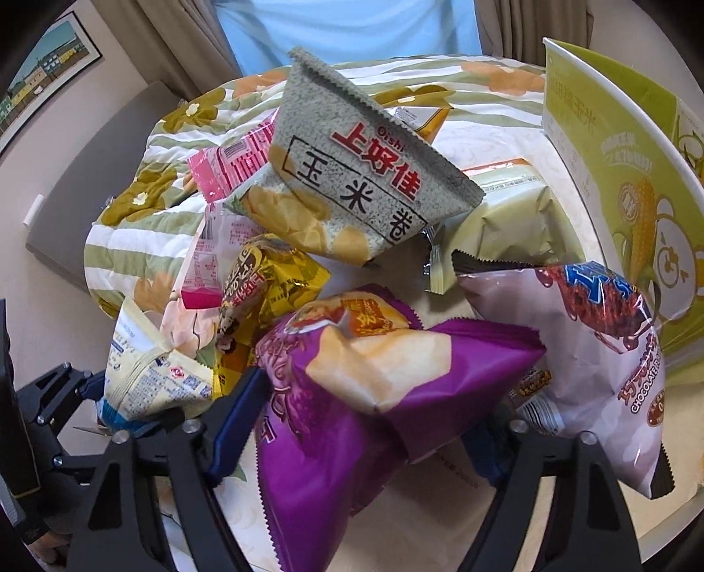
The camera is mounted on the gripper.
Depth difference? the spot at x=469, y=478 vs. the spot at x=338, y=93. In cm, please. Roughly is fine.

about 2 centimeters

how much behind the spot at x=471, y=277 is the spot at x=313, y=280
In cm, please. Roughly is fine.

about 4 centimeters

How far into the scene is the spot at x=294, y=176, counting from the camera, in cm? Roughly is fine.

about 12 centimeters

Checking: how far is the spot at x=288, y=131 from my camera right now, in cm? Roughly is fine.

about 10 centimeters

Find the depth of the spot at x=408, y=186. In cm, please. Roughly is fine.

about 12 centimeters

